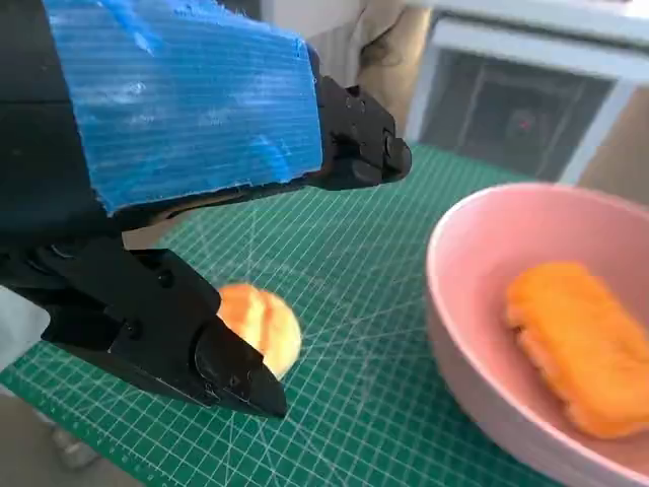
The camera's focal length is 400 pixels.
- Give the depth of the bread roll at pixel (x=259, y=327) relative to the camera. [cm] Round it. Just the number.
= 24
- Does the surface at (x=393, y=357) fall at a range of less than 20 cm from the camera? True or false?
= False
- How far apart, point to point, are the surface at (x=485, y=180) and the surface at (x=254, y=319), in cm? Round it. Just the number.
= 31
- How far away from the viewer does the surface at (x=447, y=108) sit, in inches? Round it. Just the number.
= 51
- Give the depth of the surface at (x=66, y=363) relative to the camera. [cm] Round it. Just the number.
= 25
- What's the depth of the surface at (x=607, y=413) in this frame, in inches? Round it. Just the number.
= 8
